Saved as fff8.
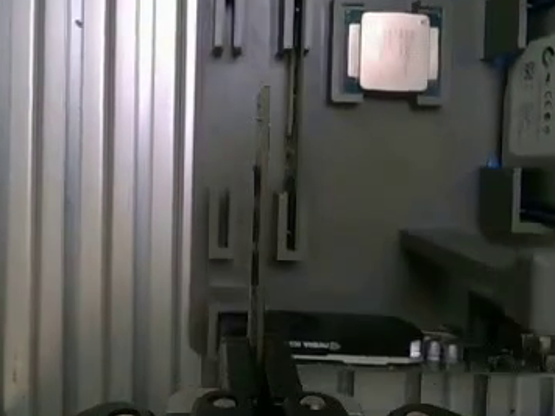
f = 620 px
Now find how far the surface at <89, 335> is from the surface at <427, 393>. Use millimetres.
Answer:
199 mm
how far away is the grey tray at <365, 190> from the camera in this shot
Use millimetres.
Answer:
351 mm
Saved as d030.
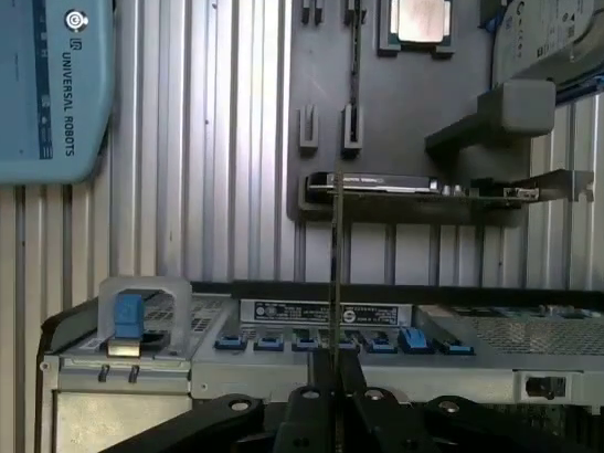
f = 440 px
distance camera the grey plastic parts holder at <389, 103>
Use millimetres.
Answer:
369 mm
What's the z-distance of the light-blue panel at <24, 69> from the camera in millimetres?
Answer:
333 mm
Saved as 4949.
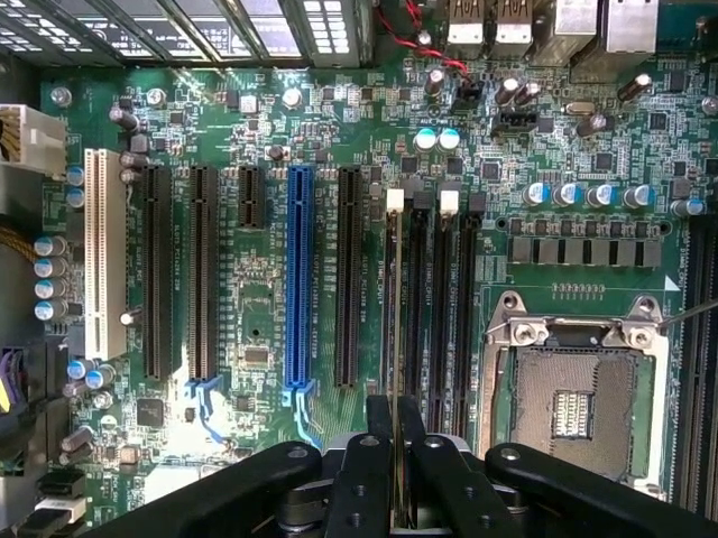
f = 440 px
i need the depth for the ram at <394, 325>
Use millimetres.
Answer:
185 mm
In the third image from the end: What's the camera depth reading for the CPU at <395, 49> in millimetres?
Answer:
333 mm
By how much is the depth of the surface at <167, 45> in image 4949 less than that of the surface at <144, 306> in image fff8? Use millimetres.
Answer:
180 mm
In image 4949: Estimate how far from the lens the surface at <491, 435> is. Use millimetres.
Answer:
163 mm
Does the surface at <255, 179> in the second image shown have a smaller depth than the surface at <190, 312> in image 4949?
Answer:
no
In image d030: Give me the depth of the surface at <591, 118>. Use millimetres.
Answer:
387 mm
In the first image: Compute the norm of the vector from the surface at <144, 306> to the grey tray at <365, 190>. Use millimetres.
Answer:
141 mm
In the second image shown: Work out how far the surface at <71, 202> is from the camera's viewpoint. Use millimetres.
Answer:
369 mm
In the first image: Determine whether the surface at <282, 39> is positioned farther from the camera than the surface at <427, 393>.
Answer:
no
